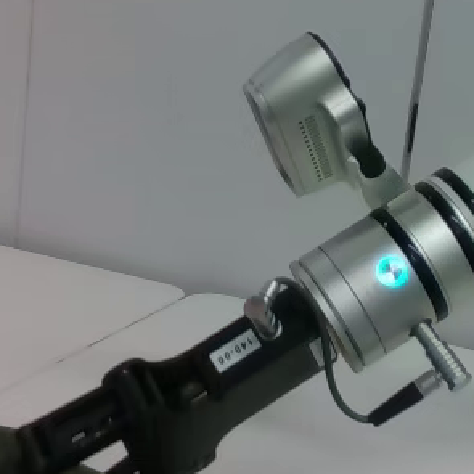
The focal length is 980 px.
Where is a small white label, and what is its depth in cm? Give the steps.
Pixel: (238, 347)
Edge pixels: (214, 364), (256, 337)
Apparent span = √((256 - 214)² + (364 - 337)²) = 50 px
Real span ≈ 2.4 cm
Depth = focal length · real span / apparent span = 980 · 2.4 / 50 = 47.0 cm
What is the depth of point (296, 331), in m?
0.48
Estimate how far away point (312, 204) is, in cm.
86.6
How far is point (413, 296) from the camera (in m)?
0.47
